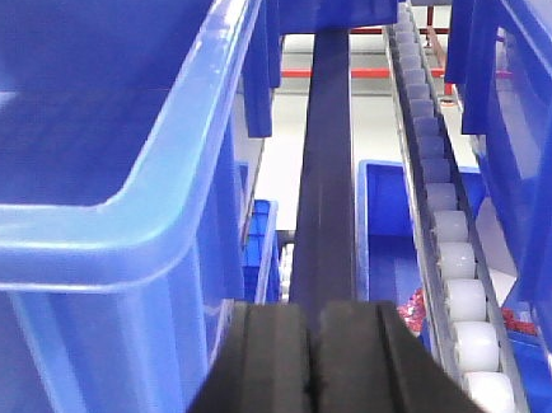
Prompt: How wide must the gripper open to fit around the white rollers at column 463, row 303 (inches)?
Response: around 0.9 in

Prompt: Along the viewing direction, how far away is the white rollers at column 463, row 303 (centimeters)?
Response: around 39.5 cm

